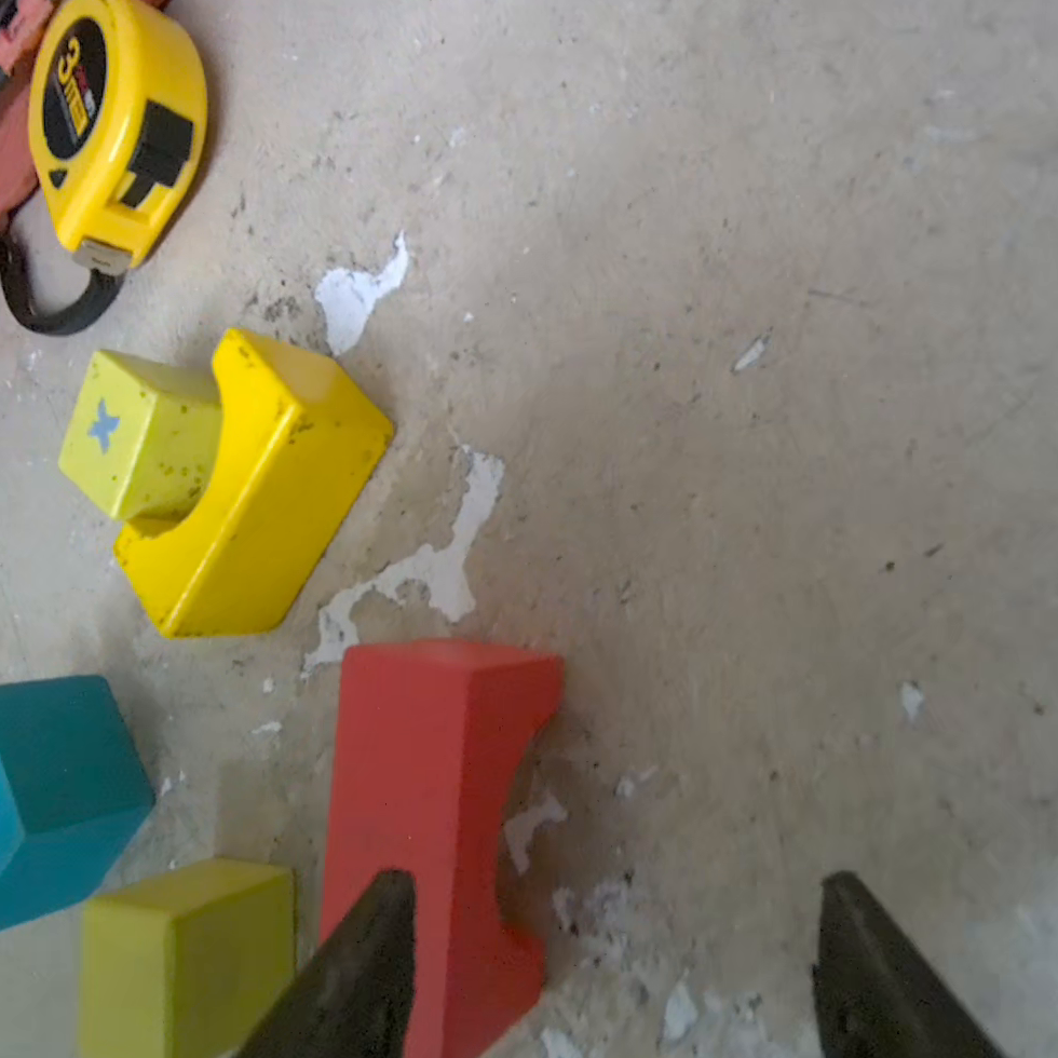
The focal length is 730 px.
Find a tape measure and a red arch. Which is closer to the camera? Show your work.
Tape measure: pixel (118, 119), depth ~ 18.1 cm
Red arch: pixel (436, 764), depth ~ 11.5 cm
Compare the depths: 11.5 < 18.1
Closer to the camera: red arch
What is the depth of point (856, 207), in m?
0.123
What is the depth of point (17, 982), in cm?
21.4
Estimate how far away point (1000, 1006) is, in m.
0.105
